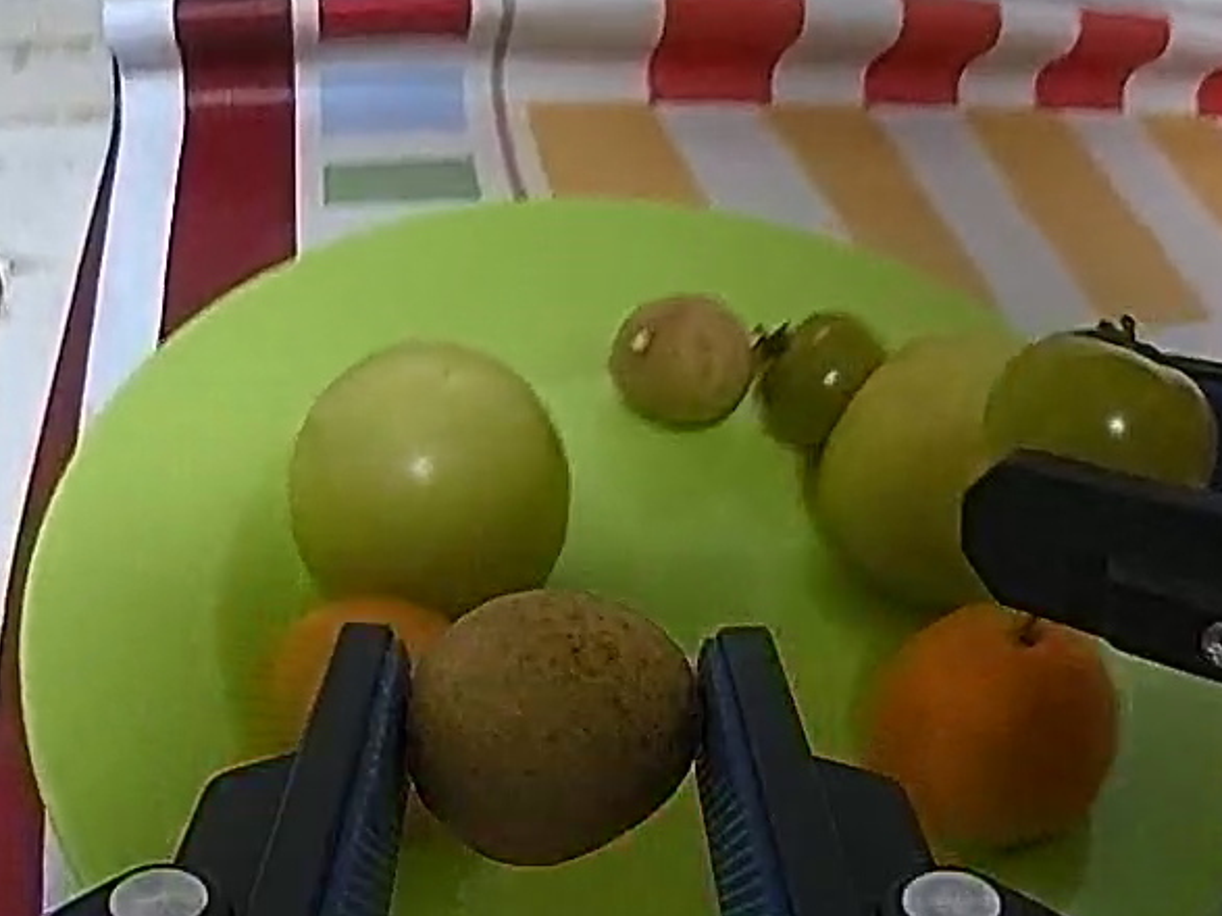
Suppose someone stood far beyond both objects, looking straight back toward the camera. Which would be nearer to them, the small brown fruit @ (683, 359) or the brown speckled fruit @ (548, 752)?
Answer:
The small brown fruit
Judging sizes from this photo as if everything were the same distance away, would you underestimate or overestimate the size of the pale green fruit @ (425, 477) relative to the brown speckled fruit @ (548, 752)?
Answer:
Underestimate
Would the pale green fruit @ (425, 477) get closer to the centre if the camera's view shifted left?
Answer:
Yes
